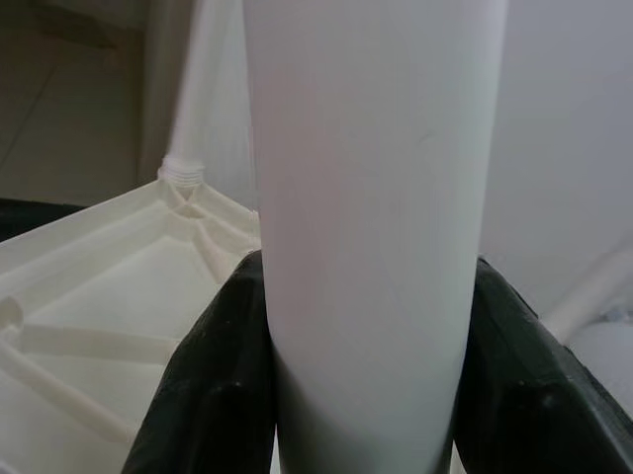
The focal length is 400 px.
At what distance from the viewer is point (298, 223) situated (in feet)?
0.187

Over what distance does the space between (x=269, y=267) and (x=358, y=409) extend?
0.025 meters

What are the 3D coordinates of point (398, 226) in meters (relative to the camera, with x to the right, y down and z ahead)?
(0.010, -0.002, 0.054)

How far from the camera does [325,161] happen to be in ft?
0.179

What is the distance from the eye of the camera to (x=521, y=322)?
62 millimetres

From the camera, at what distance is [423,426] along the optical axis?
6.1 centimetres

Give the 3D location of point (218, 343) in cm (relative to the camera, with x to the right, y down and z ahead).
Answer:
(-1.5, 1.5, 5.8)

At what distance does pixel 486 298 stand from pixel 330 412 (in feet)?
0.101

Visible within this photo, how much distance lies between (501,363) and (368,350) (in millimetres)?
19

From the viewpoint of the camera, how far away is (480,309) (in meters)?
0.065

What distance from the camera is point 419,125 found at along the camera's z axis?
0.174 feet

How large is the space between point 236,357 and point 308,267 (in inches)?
0.64

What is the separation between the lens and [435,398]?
2.37 inches

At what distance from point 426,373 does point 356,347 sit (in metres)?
0.011

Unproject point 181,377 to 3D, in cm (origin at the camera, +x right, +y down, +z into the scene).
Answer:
(-2.0, 1.9, 5.7)

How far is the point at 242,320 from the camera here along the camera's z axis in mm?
62

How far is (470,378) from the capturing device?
6.1 centimetres
